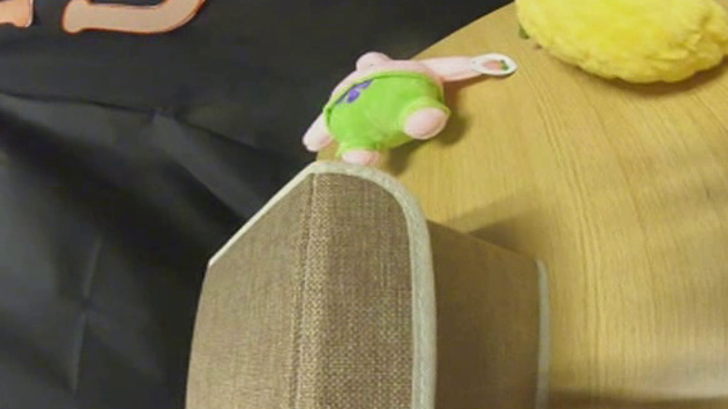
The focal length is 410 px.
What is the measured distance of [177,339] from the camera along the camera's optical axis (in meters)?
0.895

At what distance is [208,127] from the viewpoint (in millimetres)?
1059

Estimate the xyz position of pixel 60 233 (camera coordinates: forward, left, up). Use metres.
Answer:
(0.784, 0.712, -0.032)

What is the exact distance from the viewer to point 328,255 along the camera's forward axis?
0.533 feet

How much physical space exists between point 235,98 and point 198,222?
380 mm

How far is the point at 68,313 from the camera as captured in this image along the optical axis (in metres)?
0.746

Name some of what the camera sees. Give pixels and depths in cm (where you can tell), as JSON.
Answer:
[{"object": "wooden table", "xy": [639, 203], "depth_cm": 25.4}, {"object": "yellow fluffy cushion", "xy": [625, 20]}, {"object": "storage box", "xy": [491, 326]}]

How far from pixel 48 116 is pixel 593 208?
1133 millimetres

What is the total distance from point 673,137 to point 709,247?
0.321 ft

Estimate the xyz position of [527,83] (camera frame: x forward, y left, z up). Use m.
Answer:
(0.400, -0.169, 0.156)

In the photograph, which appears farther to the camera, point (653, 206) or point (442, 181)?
point (442, 181)

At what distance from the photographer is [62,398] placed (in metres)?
0.660

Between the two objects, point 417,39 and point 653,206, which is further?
point 417,39

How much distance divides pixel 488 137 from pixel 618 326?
0.853 ft

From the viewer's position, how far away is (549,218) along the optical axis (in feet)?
1.061

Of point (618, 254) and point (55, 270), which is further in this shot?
point (55, 270)

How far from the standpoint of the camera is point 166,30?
724mm

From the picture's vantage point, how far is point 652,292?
0.745 ft
